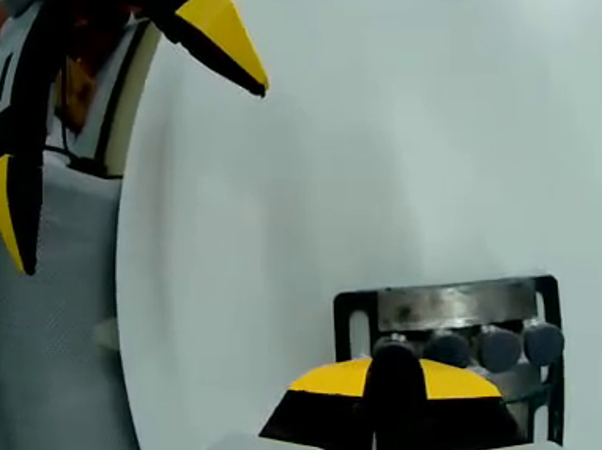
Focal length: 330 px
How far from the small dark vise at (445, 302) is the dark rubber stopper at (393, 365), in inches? 1.8
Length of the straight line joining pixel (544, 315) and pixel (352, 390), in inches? 5.8
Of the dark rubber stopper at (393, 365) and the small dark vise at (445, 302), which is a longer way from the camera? small dark vise
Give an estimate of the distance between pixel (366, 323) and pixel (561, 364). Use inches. 4.9
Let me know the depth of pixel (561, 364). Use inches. 5.6
